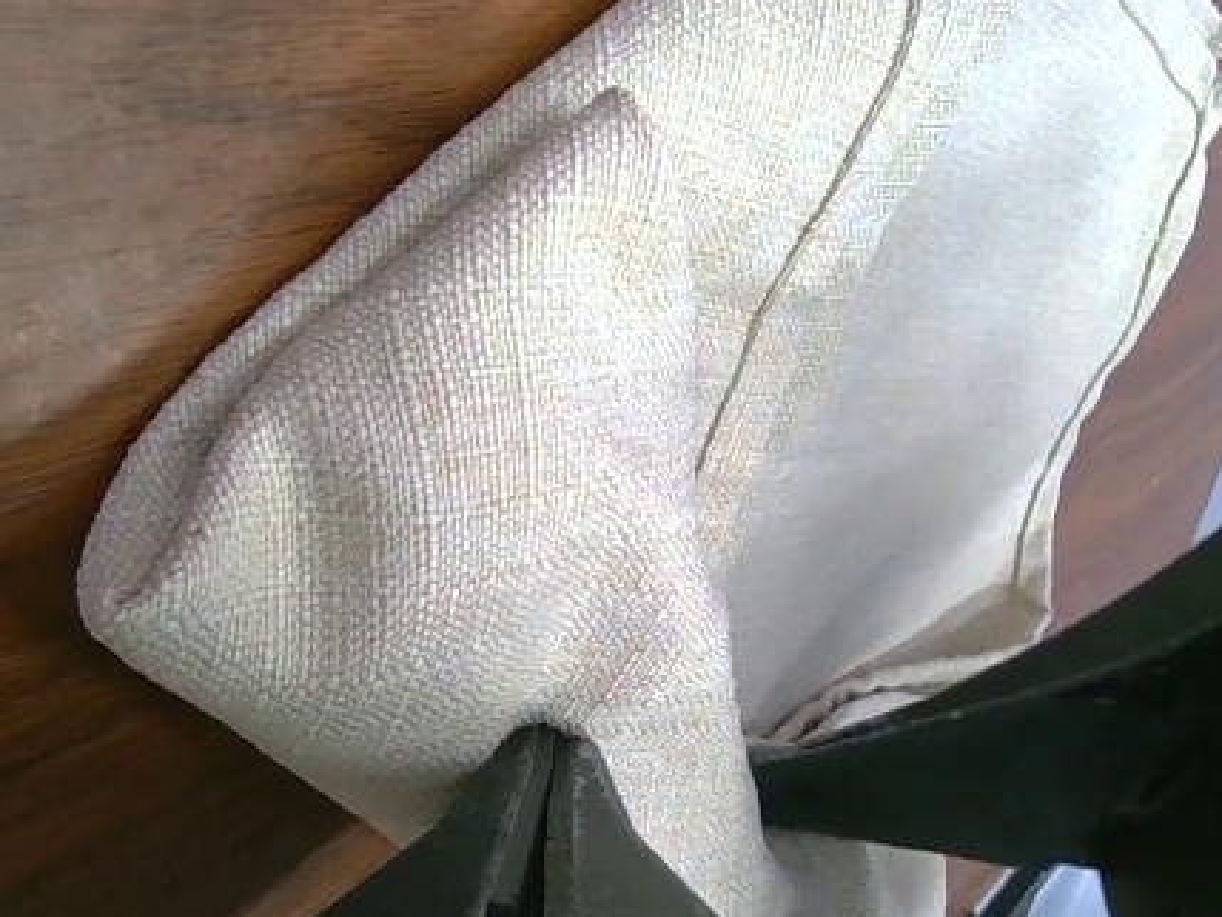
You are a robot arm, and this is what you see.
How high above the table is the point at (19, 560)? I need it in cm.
approx. 0.0 centimeters
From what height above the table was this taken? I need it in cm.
approx. 8.9 centimeters
